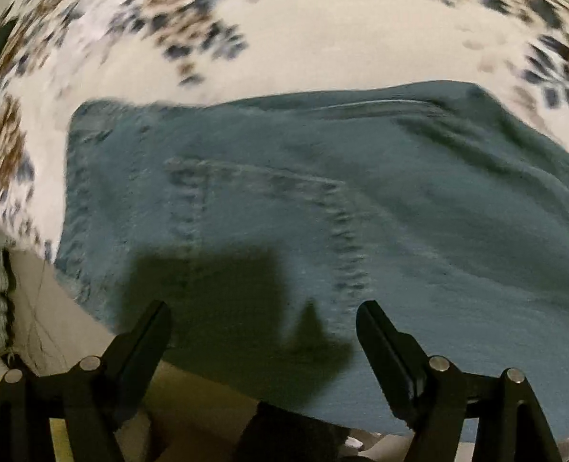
How far away from the viewer does the pants at column 354, row 216 sit? Not visible? Then just say 'can't see it'.
15.9 cm.
Which of the surface at column 166, row 61 and the surface at column 360, row 55 is the camera farther from?
The surface at column 166, row 61.
How distant is the surface at column 386, row 366 from the surface at column 107, row 275?
19.9 cm.
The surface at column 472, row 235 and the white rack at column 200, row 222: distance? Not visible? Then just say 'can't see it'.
can't see it
Find the floral bedspread and give the pixel. Not visible? Then just say 'can't see it'.
column 297, row 20
